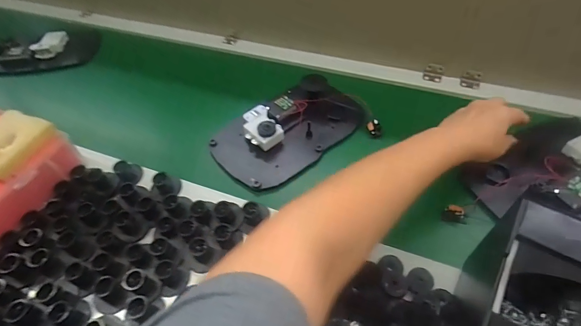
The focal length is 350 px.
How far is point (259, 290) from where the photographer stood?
0.206 m

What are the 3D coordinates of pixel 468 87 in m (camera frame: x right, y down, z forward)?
(0.289, -0.122, 0.563)

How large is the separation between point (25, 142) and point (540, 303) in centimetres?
57.1

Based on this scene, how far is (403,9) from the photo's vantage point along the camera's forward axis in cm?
100.7

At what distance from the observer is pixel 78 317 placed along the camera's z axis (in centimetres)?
36.4

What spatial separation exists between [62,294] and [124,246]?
7.3 centimetres

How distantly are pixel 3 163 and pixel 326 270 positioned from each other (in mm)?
398

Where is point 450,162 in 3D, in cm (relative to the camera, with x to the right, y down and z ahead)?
(16.3, -0.1, 35.2)

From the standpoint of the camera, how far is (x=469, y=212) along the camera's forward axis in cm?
41.8

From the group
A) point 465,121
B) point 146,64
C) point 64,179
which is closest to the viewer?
point 465,121

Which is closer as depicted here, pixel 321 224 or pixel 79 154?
pixel 321 224

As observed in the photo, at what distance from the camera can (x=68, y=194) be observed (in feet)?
1.457

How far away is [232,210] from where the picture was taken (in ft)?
1.367

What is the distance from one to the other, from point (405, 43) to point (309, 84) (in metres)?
0.659

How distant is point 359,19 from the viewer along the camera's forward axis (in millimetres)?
1046

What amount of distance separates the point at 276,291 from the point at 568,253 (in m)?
0.202

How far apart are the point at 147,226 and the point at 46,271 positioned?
11.7 centimetres

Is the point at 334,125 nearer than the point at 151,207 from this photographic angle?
No

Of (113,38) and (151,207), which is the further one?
(113,38)

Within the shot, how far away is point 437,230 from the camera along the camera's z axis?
42.0 cm

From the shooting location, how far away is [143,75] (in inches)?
30.50

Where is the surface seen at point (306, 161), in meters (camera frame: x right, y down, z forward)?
(0.023, -0.002, 0.483)

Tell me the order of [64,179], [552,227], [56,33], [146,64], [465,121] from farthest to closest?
[146,64]
[56,33]
[64,179]
[465,121]
[552,227]
